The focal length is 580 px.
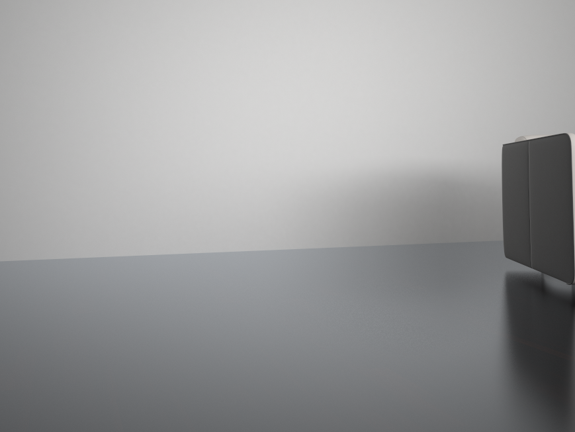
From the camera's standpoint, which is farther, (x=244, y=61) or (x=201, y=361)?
(x=244, y=61)

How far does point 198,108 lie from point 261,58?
1.82 ft

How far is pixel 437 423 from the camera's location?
1183mm

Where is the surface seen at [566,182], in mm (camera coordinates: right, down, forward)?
(1130, -137, 2379)

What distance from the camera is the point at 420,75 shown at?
13.9 feet

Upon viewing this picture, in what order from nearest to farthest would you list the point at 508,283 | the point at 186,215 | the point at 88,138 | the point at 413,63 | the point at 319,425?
the point at 319,425, the point at 508,283, the point at 88,138, the point at 186,215, the point at 413,63

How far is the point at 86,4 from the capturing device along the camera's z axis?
3.35 m

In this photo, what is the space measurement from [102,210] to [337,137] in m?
1.62

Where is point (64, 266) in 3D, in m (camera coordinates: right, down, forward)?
(-1.18, 0.26, 3.11)

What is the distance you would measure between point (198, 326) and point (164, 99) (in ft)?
6.69

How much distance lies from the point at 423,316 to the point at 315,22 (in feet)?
8.20

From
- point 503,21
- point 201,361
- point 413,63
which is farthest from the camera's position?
point 503,21

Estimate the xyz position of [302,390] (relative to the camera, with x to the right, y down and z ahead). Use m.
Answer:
(0.03, 0.38, 1.35)

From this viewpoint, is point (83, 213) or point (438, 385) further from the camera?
point (83, 213)

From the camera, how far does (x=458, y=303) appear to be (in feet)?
7.48

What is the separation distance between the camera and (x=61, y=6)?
10.8ft

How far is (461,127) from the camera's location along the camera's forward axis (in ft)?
14.4

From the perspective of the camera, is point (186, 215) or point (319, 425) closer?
point (319, 425)

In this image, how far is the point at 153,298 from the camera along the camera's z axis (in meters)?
2.32

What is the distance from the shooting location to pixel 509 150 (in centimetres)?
306

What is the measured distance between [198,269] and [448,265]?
1.35 m

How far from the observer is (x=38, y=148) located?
3.32 meters

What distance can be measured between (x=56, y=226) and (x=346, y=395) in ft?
8.39
